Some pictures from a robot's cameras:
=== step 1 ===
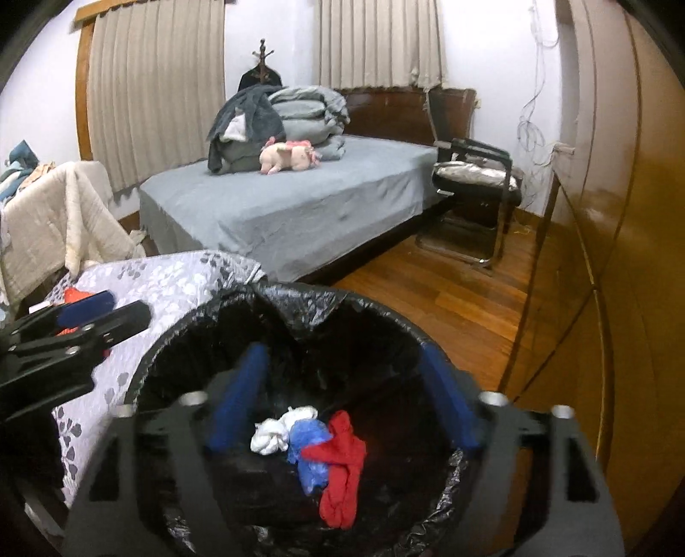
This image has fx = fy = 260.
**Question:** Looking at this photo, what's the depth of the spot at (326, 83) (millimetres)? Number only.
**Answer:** 2270

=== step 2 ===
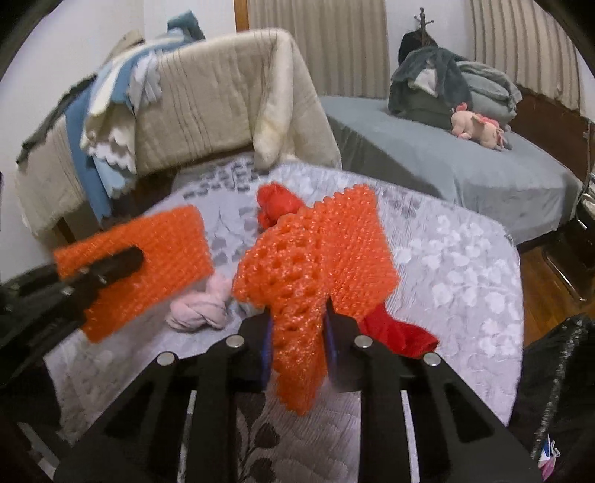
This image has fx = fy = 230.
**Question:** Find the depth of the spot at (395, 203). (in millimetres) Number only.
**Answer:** 304

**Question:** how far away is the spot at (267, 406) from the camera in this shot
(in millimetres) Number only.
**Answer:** 132

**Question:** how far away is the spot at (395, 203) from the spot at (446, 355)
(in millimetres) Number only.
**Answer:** 221

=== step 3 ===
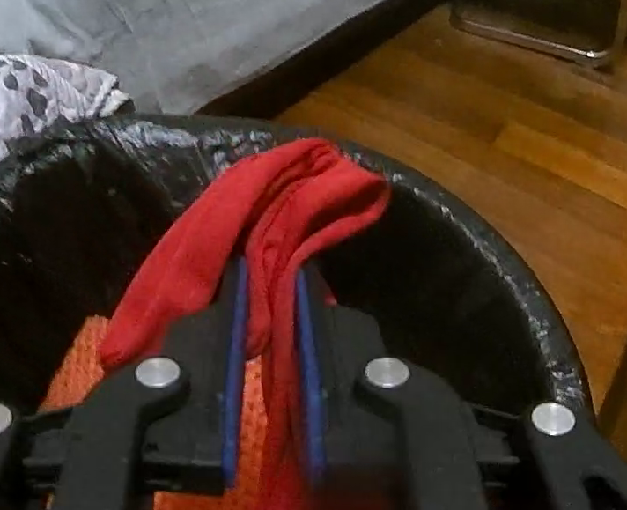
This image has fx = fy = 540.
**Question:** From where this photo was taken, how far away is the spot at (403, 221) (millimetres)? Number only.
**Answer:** 275

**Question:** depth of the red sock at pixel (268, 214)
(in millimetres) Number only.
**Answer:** 127

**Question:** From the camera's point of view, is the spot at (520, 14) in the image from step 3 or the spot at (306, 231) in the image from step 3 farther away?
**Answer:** spot at (520, 14) in the image from step 3

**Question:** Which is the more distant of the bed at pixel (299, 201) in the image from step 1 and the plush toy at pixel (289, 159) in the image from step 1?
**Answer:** plush toy

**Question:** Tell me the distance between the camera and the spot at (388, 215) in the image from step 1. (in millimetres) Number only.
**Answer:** 1288

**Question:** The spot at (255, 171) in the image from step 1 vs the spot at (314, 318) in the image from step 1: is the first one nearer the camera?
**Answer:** No.

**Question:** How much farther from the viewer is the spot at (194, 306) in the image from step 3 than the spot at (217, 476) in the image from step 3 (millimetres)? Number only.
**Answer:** 42

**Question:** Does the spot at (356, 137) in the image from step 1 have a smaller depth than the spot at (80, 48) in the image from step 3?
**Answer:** No.

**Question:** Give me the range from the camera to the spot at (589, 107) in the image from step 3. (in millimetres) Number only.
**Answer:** 1128

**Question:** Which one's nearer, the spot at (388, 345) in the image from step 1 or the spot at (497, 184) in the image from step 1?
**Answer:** spot at (388, 345) in the image from step 1

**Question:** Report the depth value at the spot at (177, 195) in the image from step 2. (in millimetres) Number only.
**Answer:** 384

